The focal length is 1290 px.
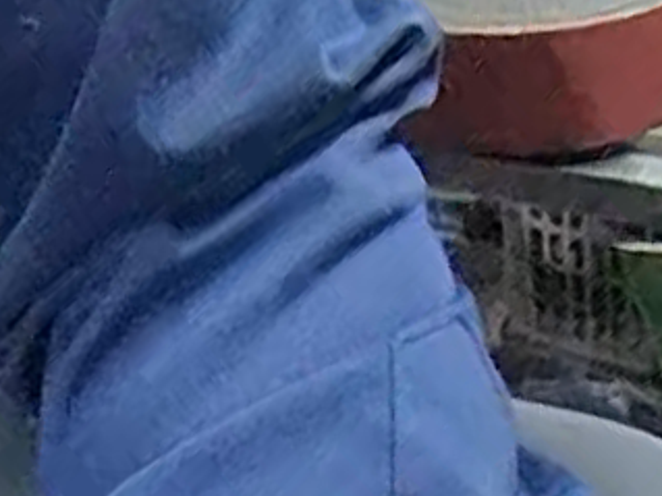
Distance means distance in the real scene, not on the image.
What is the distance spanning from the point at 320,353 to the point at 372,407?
0.01 meters

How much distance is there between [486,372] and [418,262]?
0.092 ft

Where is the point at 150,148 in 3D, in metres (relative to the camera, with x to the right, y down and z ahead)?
(-0.034, -0.018, 0.245)

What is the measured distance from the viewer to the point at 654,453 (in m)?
0.31

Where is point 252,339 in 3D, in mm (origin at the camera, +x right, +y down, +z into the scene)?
(-15, 17, 244)

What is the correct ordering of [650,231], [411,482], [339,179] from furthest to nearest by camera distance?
[650,231], [339,179], [411,482]

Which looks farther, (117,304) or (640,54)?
(640,54)

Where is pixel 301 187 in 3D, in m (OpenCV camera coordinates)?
(-0.006, -0.012, 0.258)

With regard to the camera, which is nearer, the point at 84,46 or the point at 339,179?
the point at 84,46

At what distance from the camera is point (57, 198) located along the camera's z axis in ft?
0.84

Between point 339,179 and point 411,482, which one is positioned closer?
point 411,482

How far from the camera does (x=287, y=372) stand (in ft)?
0.80

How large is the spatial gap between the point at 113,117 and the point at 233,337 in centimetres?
4.7

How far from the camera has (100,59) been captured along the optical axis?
0.24 metres

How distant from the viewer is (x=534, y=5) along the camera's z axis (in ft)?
1.61

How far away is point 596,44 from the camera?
0.48 m

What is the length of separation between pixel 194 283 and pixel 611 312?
11.09 inches

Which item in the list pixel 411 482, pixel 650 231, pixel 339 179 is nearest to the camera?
pixel 411 482

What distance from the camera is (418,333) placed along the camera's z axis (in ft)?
0.85

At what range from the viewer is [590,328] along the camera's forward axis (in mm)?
507

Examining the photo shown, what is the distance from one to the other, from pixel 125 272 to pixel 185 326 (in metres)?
0.02

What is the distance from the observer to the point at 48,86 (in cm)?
24.4
